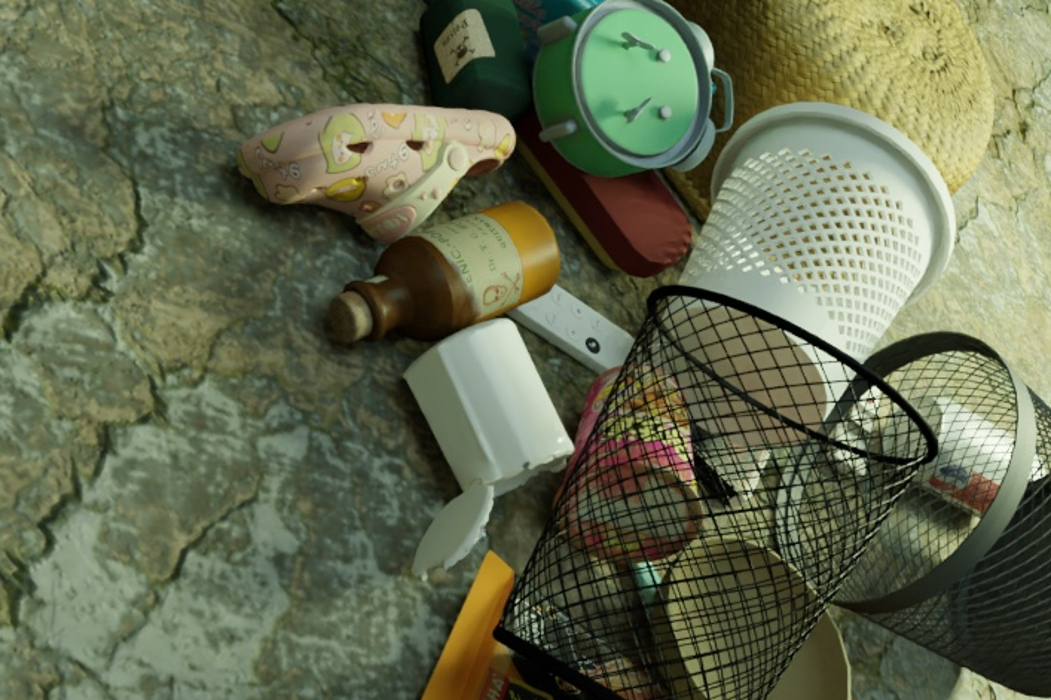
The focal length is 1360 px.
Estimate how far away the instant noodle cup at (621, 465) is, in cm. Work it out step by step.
Endpoints: (632, 365), (632, 565)
Actual size: about 13.4 cm
Apparent size = 565 - 365 = 200 px
Distance from the camera = focal length * actual size / apparent size = 1360 * 13.4 / 200 = 91.1 cm
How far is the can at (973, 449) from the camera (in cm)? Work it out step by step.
Endpoints: (917, 406), (1044, 475)
Actual size: about 12.6 cm
Apparent size = sqrt((1044 - 917)^2 + (475 - 406)^2) = 145 px
Distance from the camera = focal length * actual size / apparent size = 1360 * 12.6 / 145 = 118.2 cm
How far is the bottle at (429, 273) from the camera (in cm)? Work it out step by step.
Endpoints: (326, 328), (555, 238)
Actual size: about 15.7 cm
Apparent size = sqrt((555 - 326)^2 + (328 - 238)^2) = 246 px
Distance from the camera = focal length * actual size / apparent size = 1360 * 15.7 / 246 = 86.8 cm
